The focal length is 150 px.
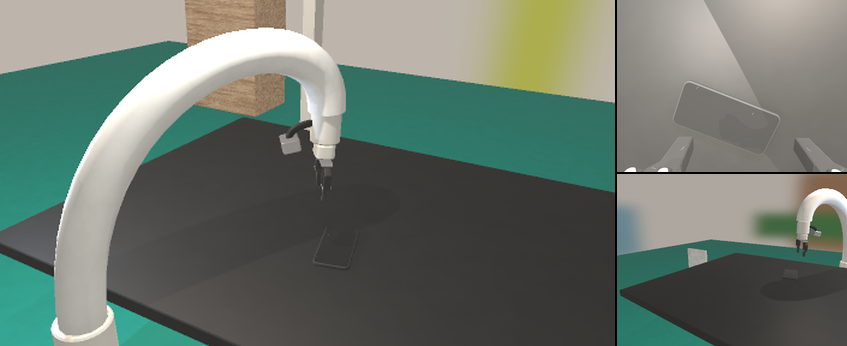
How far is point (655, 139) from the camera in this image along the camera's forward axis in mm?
243

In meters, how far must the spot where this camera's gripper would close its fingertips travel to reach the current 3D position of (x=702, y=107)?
0.125

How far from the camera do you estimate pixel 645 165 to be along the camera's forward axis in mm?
254

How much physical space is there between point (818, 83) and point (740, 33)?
12.9cm

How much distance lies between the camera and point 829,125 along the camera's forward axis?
225 mm

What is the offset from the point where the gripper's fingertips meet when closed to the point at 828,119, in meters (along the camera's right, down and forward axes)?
(0.134, 0.010, 0.118)

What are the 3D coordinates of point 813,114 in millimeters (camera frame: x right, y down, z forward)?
(120, 43, 223)

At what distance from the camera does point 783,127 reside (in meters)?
0.229

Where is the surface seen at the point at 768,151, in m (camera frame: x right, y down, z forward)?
(0.058, 0.104, 0.239)

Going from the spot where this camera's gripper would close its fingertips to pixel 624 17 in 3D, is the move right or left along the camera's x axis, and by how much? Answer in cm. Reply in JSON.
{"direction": "left", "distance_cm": 15.4}

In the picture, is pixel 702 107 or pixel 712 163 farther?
pixel 712 163

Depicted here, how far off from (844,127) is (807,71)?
104 mm

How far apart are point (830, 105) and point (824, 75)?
0.045 m

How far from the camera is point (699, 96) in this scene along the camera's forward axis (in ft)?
0.707

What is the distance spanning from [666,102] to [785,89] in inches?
6.99

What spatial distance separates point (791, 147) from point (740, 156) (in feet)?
0.266

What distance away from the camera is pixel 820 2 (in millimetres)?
191

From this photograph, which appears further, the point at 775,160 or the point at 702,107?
the point at 775,160

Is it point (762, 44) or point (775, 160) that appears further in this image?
point (775, 160)

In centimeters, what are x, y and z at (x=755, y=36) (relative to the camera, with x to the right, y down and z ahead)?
(3.2, -6.7, 20.3)

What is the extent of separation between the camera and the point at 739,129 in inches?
8.80

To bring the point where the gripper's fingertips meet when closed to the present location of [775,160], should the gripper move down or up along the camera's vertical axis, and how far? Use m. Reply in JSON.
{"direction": "down", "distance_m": 0.079}

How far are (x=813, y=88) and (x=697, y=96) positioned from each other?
0.540 feet

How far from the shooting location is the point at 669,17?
0.202m

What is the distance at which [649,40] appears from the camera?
0.210m
